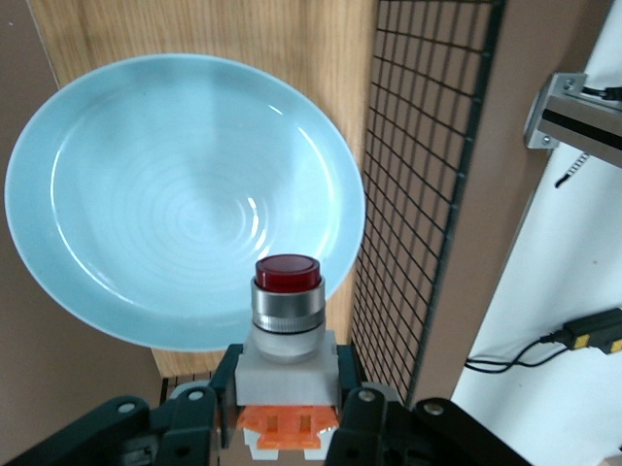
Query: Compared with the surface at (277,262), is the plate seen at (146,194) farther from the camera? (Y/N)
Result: Y
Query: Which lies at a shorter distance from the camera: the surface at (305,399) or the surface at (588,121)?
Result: the surface at (305,399)
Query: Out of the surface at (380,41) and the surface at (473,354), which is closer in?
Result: the surface at (380,41)
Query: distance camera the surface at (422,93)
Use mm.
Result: 163 mm
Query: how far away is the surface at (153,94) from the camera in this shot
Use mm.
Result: 175 mm
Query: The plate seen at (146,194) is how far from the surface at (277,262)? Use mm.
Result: 109 mm
